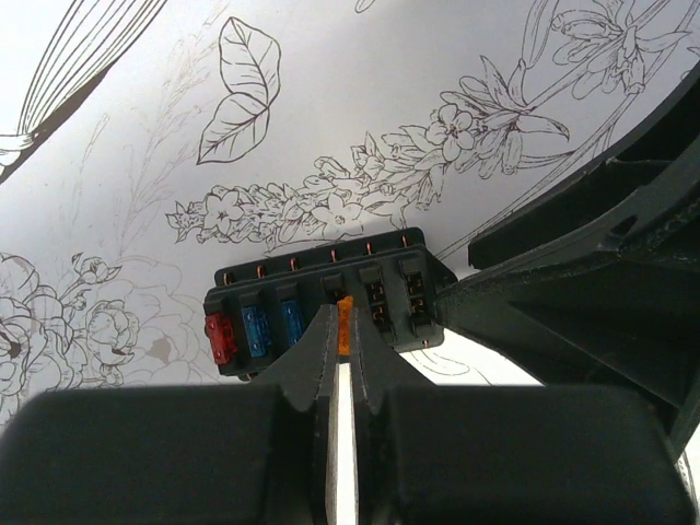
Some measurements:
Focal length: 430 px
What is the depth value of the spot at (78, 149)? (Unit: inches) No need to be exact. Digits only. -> 8
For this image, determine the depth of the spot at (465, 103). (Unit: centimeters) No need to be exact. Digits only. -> 18
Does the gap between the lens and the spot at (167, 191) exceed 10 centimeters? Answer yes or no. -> Yes.
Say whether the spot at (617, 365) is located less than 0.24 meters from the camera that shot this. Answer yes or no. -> Yes.
